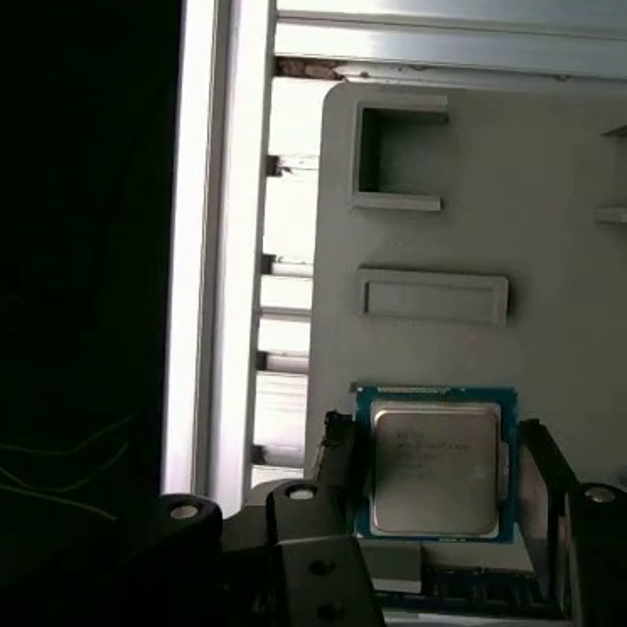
**For my lab report, what is the width of the small square cpu located at [439, 484] (millimeters)?**
Approximately 32 mm

**The small square cpu located at [439, 484] and the grey parts tray located at [514, 285]: which one is nearer to the camera?**
The small square cpu

